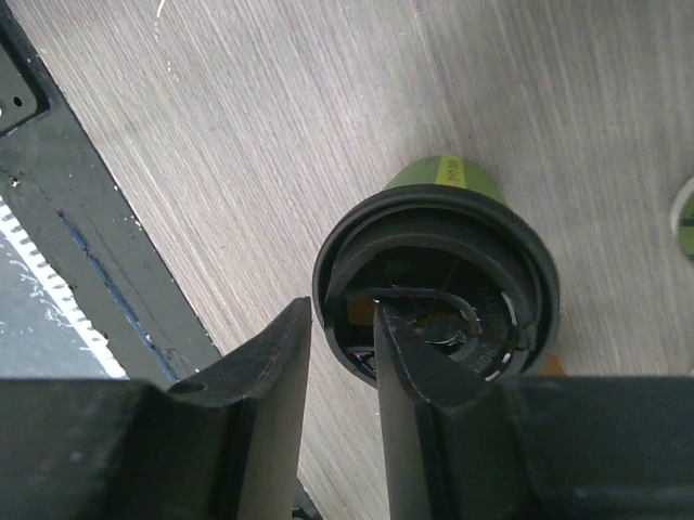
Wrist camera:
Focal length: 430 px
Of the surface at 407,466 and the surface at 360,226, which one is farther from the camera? The surface at 360,226.
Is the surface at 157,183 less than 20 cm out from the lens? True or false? False.
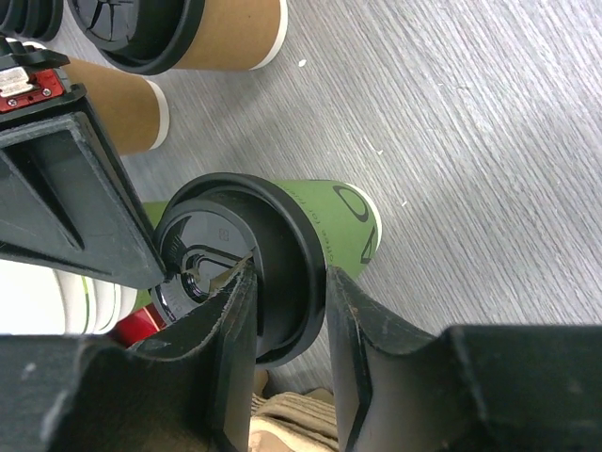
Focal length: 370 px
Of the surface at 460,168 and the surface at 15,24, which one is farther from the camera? The surface at 15,24.
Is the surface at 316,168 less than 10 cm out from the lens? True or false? False.
